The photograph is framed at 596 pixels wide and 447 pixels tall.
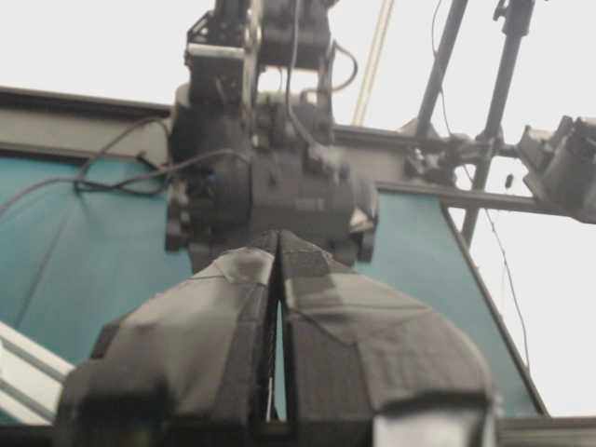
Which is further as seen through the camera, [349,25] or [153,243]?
[349,25]

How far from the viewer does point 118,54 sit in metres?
1.28

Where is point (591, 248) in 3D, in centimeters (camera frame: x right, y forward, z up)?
(38.5, 74.6, -3.8)

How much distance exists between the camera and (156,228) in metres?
0.65

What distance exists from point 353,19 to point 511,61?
1.775ft

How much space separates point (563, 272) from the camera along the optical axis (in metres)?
0.69

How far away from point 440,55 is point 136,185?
0.48m

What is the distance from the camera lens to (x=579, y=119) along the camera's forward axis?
0.81 m

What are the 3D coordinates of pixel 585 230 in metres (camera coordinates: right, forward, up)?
(0.394, 0.780, -0.016)

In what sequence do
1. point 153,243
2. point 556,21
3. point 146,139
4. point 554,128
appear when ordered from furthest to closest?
point 556,21, point 554,128, point 146,139, point 153,243

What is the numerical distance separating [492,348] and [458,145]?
375 millimetres

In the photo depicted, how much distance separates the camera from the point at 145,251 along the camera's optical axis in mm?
610

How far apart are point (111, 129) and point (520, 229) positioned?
559 mm

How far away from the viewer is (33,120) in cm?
80.6

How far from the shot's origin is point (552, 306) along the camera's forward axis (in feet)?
2.08

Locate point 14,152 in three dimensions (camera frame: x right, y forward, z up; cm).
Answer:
(-33.7, 73.2, 8.2)

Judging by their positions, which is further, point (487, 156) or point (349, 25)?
point (349, 25)

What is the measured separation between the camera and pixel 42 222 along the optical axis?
627 millimetres

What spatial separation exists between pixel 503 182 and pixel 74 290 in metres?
0.61

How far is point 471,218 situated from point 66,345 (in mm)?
516

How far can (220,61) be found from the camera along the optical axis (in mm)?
667

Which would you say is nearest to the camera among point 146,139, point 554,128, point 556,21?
point 146,139
